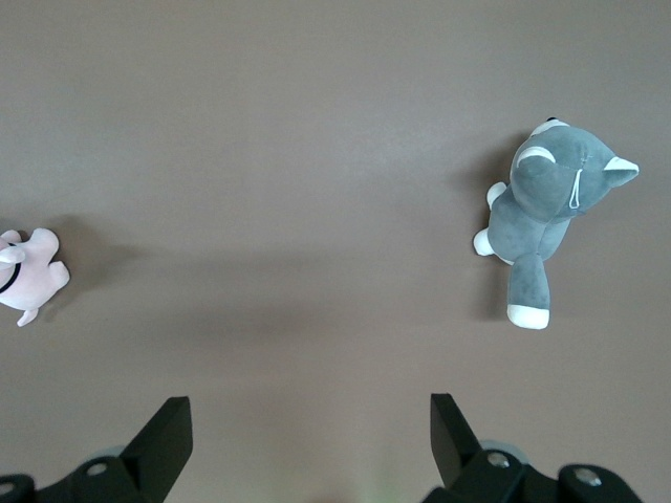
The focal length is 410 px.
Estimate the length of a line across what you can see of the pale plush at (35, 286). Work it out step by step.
True size: about 13.8 cm
Edges: (35, 230), (35, 318)
Apparent size = 318 - 230 = 88 px
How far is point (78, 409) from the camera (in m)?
0.673
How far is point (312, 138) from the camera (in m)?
0.604
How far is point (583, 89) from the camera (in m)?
0.591
